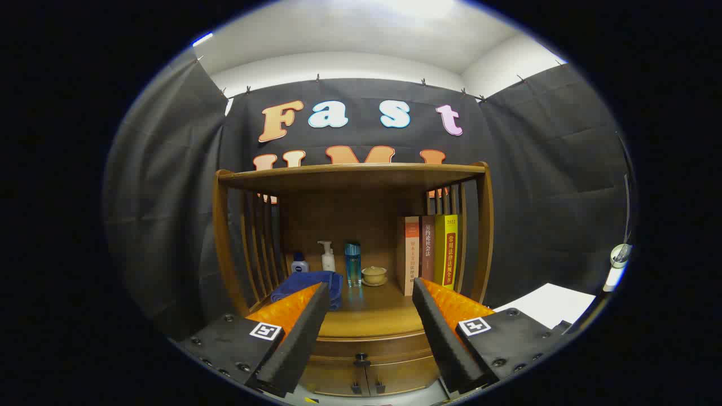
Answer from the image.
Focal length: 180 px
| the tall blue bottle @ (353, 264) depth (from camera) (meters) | 0.597 |
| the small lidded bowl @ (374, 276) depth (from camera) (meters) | 0.567 |
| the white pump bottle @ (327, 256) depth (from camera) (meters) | 0.609 |
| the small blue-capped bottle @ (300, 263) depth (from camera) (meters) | 0.599 |
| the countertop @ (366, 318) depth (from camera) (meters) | 0.383 |
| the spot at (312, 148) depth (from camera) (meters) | 0.916 |
